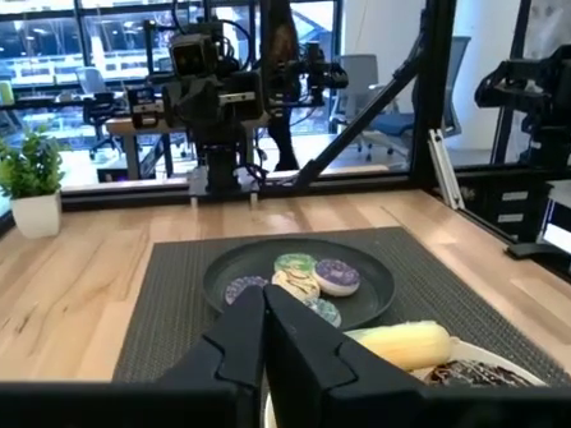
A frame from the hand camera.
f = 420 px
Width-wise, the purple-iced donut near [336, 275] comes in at 45 millimetres.
